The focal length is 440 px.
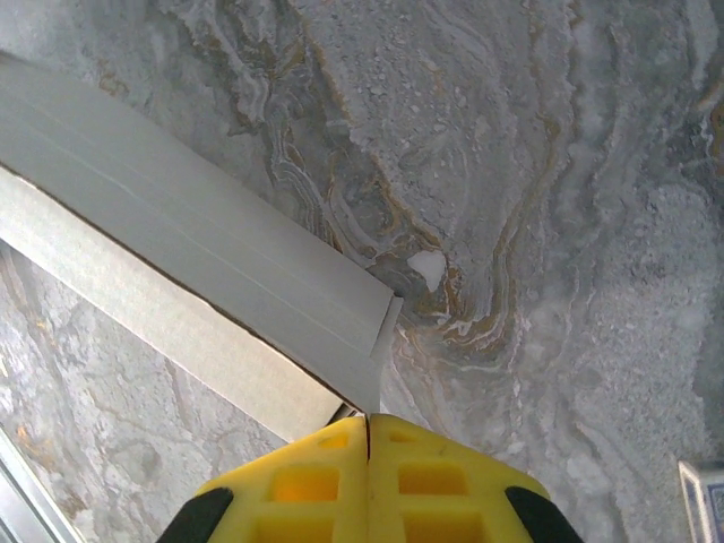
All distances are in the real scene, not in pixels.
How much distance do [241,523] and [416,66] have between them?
0.733 feet

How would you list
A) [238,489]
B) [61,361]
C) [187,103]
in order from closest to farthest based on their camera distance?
[238,489], [187,103], [61,361]

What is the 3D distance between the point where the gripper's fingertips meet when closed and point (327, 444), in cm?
1.7

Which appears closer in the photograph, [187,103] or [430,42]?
[430,42]

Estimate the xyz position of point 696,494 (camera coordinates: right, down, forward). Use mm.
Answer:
(153, 103, 202)

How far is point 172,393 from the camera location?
26.9 centimetres

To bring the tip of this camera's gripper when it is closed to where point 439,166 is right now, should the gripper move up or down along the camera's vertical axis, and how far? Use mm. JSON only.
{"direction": "up", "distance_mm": 90}

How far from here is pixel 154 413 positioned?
27.3 centimetres

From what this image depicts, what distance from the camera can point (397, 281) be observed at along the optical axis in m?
0.237

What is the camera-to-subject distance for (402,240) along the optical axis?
0.235m

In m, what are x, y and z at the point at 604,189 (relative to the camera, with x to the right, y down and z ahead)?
(0.117, -0.040, 0.214)

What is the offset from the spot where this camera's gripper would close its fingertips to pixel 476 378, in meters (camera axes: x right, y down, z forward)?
(0.059, 0.021, 0.139)

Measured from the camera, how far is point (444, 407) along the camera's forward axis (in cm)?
23.7

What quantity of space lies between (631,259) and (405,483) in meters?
0.193

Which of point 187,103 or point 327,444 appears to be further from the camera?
point 187,103

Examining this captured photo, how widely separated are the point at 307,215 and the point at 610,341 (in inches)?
6.66

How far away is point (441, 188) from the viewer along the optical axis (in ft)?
0.751

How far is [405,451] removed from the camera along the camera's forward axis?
7.5cm

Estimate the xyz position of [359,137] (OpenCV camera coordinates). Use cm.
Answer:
(-0.2, -7.2, 23.5)

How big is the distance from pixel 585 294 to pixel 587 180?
56mm

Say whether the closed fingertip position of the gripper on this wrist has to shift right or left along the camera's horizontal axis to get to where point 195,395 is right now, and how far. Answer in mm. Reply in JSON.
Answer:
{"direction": "left", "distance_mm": 103}

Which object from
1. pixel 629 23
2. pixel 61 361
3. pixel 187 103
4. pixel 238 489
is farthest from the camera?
pixel 61 361

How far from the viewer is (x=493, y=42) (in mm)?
219

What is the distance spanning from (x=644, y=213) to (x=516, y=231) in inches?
2.35

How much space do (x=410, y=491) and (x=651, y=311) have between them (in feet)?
0.640

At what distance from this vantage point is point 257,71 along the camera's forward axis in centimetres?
24.4

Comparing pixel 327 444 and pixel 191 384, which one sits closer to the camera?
pixel 327 444
